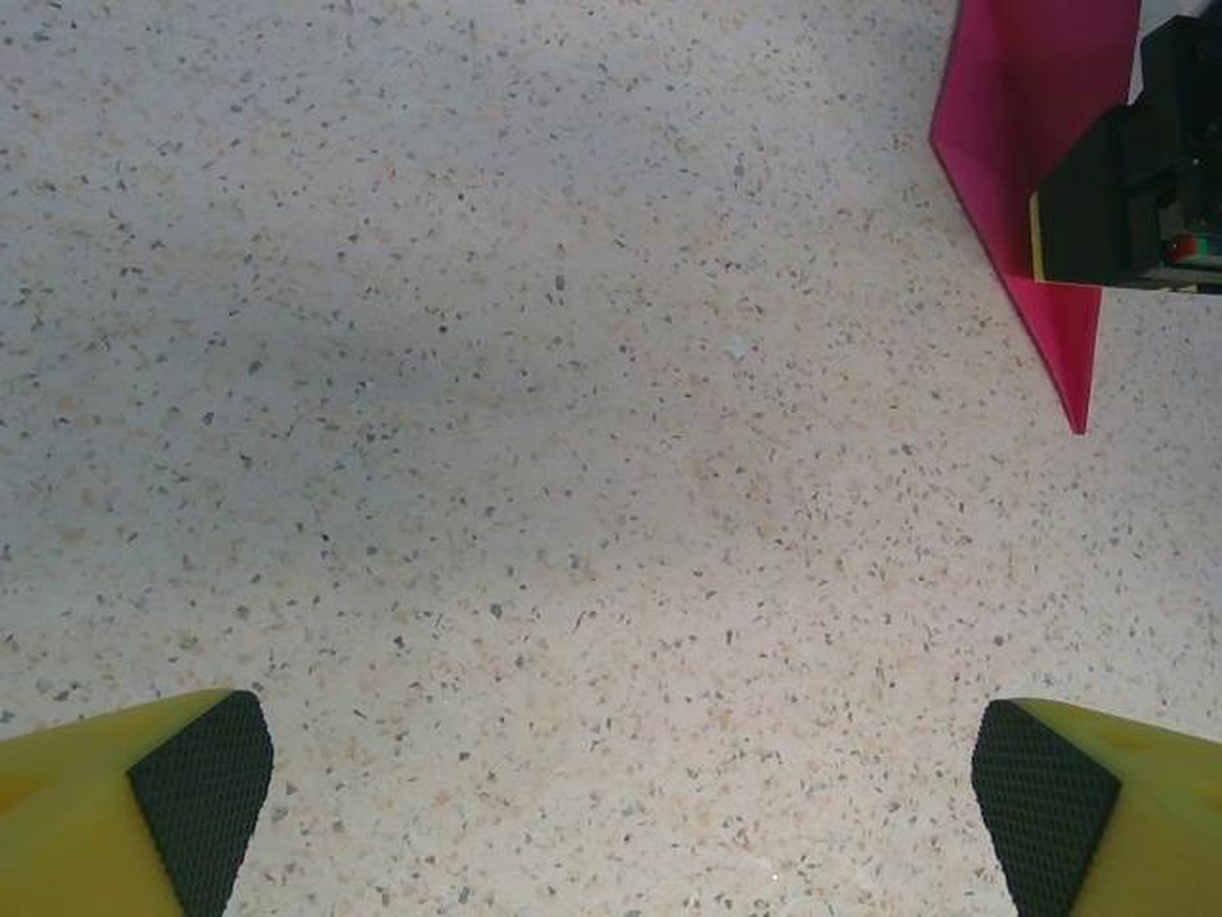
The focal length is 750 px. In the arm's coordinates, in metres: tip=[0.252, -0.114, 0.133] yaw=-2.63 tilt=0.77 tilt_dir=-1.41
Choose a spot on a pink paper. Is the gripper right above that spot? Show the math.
Pink paper: at (1037, 67)
Spot straight below the gripper: (482, 678)
Error right in the image ≈ 0.217 m
Error up in the image ≈ 0.246 m
Image right, in the arm's axes = (cos(yaw), sin(yaw)) = (cos(-2.63), sin(-2.63)) = (-0.872, -0.490)
Image up, in the arm's axes = (-sin(yaw), cos(yaw)) = (0.490, -0.872)
Move = error right × image right + error up × image up = 0.217 × (-0.872, -0.490) + 0.246 × (0.490, -0.872) = (-0.069, -0.321) m
Target = tip + move = (0.252, -0.114) + (-0.069, -0.321) = (0.183, -0.435) m
Distance to move = √((-0.069)² + (-0.321)²) = 0.328 m
Lined up (within 0.02 m)? 0.328 ≥ 0.02, so no
